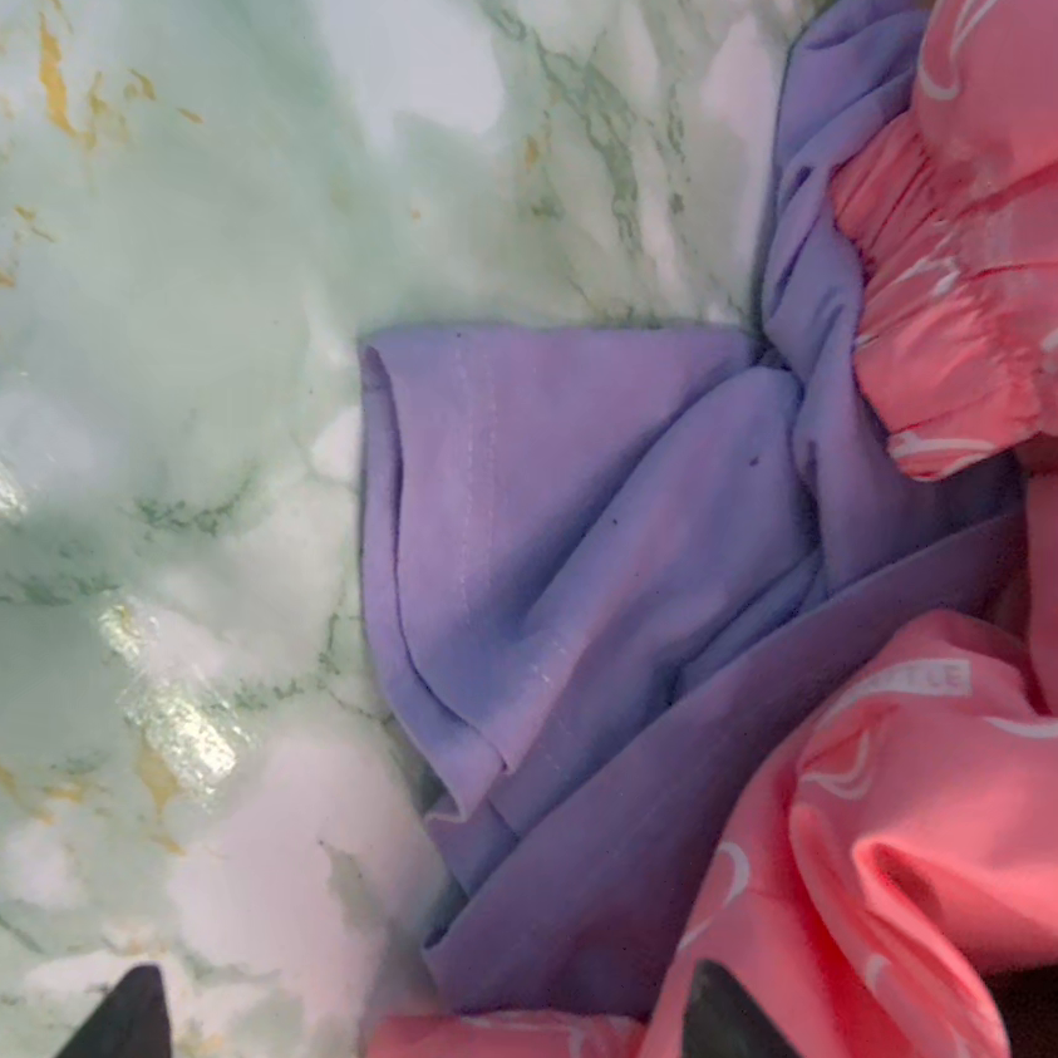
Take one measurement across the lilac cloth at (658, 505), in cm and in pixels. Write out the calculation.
Actual size ~ 11.0 cm
Edges: (362, 560), (889, 463)
Size in the image = sqrt((889 - 362)**2 + (560 - 463)**2) = 536 px
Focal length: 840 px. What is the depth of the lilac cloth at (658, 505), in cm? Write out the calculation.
Distance = focal length * actual size / size in the image = 840 * 11.0 / 536 = 17.2 cm
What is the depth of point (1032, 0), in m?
0.146
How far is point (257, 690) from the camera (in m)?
0.146
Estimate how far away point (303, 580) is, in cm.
14.7
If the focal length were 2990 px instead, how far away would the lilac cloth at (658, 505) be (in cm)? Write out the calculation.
Distance = focal length * actual size / size in the image = 2990 * 11.0 / 536 = 61.4 cm
